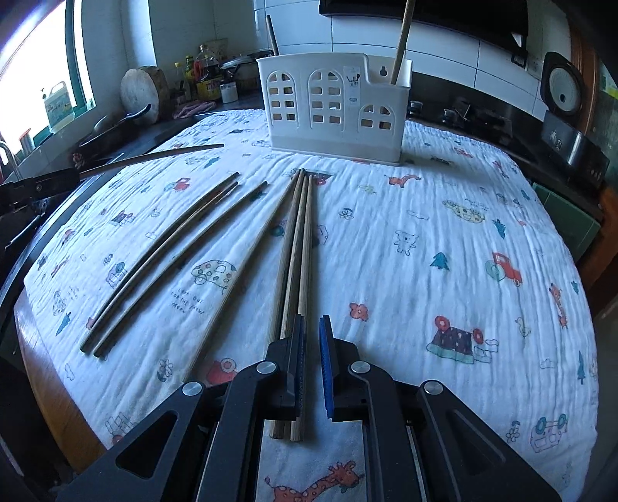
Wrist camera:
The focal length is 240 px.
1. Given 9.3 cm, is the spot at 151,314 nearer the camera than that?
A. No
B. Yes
A. No
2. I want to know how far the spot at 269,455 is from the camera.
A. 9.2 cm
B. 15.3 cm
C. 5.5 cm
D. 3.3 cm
A. 9.2 cm
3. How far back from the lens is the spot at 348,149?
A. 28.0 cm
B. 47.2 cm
A. 28.0 cm
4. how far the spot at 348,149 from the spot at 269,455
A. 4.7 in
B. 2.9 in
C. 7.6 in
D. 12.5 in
D. 12.5 in
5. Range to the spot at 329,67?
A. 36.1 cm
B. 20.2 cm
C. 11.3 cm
B. 20.2 cm
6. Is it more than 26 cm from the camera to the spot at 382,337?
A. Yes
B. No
B. No
